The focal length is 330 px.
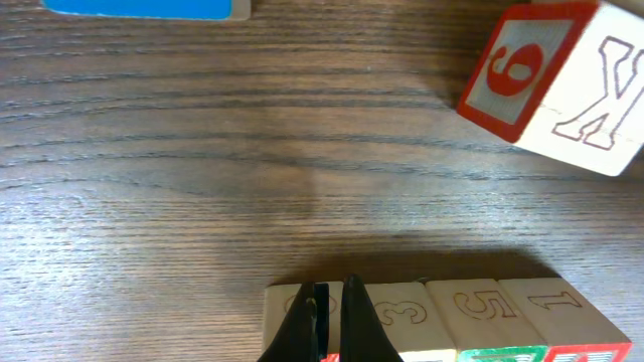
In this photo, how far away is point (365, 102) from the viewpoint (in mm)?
95

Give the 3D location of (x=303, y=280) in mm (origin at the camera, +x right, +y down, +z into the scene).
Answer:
(-7, 37, 122)

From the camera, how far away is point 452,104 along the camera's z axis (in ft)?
0.320

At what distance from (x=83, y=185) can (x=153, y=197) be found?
0.80 inches

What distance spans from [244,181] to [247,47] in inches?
1.54

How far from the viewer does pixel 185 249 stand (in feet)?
0.366

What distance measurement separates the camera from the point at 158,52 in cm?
8.4

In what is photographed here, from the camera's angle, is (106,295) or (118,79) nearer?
(118,79)

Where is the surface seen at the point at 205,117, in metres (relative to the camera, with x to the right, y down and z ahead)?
(-0.033, -0.018, 0.093)

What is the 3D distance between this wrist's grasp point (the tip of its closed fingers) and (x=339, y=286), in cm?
2.8

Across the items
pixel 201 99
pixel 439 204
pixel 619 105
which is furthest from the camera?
pixel 439 204

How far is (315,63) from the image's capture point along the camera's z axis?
0.089m

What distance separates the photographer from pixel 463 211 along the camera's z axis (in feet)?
0.377

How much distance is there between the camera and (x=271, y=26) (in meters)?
0.084

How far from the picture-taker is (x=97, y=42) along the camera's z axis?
8.2 cm

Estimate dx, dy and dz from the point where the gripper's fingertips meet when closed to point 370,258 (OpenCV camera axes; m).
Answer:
(0.019, -0.005, 0.025)

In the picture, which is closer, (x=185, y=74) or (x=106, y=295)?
(x=185, y=74)

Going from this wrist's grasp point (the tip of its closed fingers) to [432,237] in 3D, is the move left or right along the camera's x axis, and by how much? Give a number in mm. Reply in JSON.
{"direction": "right", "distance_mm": 41}

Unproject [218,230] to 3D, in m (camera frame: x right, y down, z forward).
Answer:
(-0.035, 0.017, 0.110)

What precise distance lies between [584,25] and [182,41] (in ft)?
0.292

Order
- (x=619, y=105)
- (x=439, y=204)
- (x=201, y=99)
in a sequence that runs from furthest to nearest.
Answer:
(x=439, y=204), (x=201, y=99), (x=619, y=105)

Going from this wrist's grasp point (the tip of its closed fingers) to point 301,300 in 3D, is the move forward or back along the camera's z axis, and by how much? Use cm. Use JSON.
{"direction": "back", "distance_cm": 1.8}

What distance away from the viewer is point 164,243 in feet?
0.360

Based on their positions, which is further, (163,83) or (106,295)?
(106,295)

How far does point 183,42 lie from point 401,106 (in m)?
0.062

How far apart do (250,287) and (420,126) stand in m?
0.083

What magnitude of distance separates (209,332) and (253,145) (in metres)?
0.082
